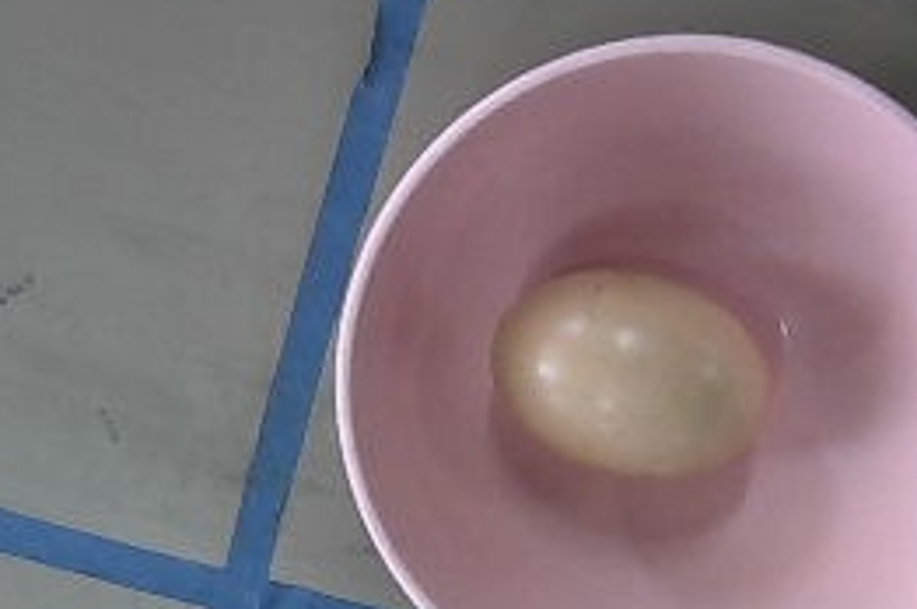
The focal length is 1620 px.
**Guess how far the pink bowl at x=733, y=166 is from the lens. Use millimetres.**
Roughly 339 millimetres

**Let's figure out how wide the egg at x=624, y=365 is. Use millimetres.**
Roughly 58 millimetres

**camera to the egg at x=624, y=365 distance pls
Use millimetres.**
Roughly 333 millimetres

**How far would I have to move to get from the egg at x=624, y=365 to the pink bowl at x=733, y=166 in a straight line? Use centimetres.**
Roughly 4.8 centimetres

